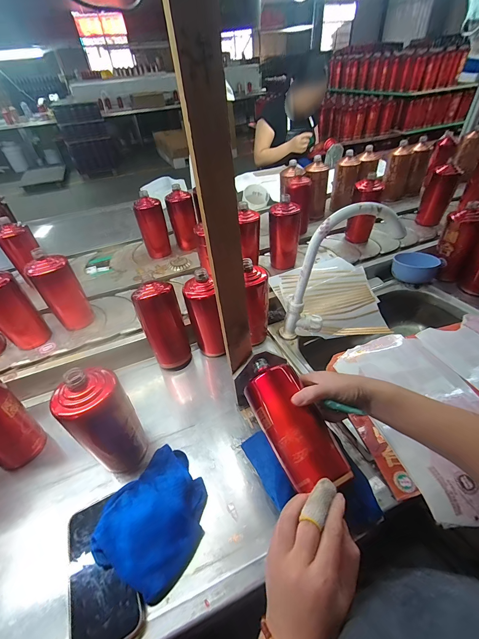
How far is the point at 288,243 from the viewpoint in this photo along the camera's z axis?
779mm

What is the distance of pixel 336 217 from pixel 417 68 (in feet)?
4.712

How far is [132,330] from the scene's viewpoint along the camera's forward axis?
0.677 metres

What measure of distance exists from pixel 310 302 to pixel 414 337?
0.246m

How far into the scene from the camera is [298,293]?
0.585 meters

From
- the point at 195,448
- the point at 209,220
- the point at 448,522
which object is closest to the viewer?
the point at 209,220

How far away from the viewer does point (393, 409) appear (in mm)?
376

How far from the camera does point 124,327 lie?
685mm

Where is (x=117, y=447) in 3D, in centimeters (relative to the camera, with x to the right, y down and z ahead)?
(-18.4, 19.3, 42.3)

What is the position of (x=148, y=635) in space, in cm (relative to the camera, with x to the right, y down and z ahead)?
(-10.1, 34.9, 31.1)

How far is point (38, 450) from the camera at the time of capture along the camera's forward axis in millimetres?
496

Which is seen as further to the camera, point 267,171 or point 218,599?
point 267,171

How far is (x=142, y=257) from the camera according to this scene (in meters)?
0.931

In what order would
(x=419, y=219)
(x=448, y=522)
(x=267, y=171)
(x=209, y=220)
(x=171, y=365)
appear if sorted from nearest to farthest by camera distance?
(x=209, y=220), (x=448, y=522), (x=171, y=365), (x=419, y=219), (x=267, y=171)

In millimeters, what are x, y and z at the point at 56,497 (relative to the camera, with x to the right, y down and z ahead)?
(-288, 280, 440)

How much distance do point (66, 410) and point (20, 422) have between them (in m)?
0.182

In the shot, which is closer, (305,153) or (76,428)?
(76,428)

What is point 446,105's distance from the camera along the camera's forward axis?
142.9 cm

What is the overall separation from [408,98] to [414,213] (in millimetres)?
946

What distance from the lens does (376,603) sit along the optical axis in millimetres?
267

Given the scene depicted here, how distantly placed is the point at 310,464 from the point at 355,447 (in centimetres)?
13.3

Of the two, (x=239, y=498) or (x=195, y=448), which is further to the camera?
(x=195, y=448)

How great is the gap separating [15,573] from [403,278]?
0.962 metres
